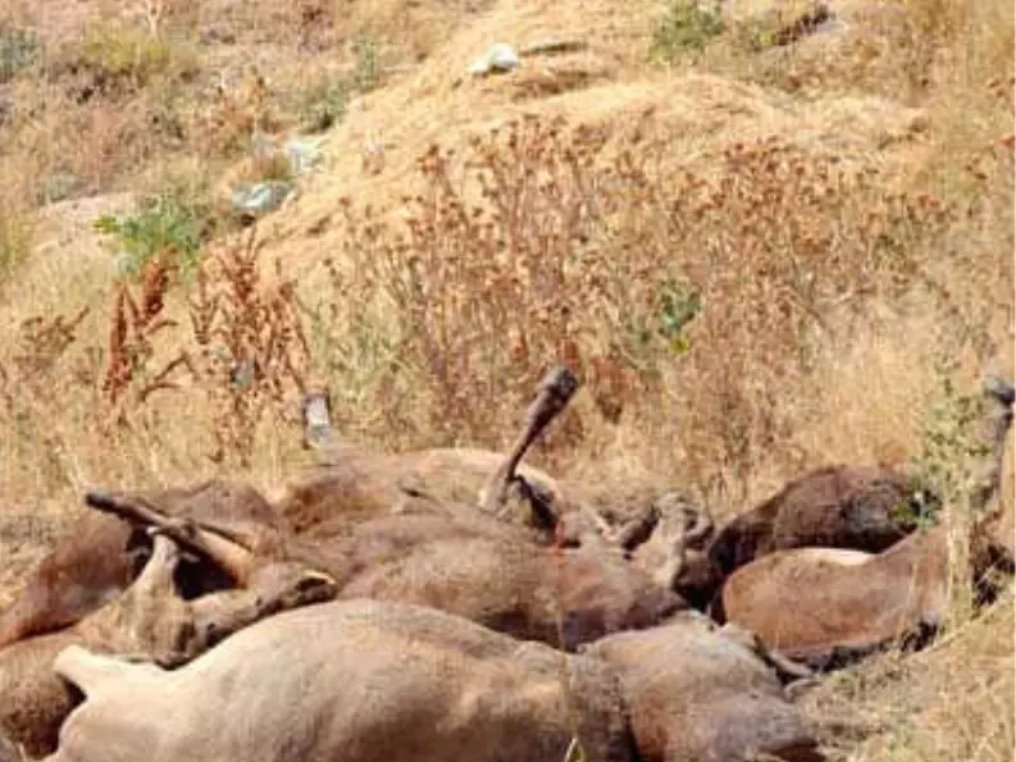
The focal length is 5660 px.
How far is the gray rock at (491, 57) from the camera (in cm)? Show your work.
Endpoints: (468, 69), (520, 59)
Actual span ≈ 28.7 cm
Span in pixels = √((520 − 468)² + (69 − 59)²) = 53 px
Depth = focal length × actual span ÷ span in pixels = 5660 × 28.7 ÷ 53 = 3064.9 cm
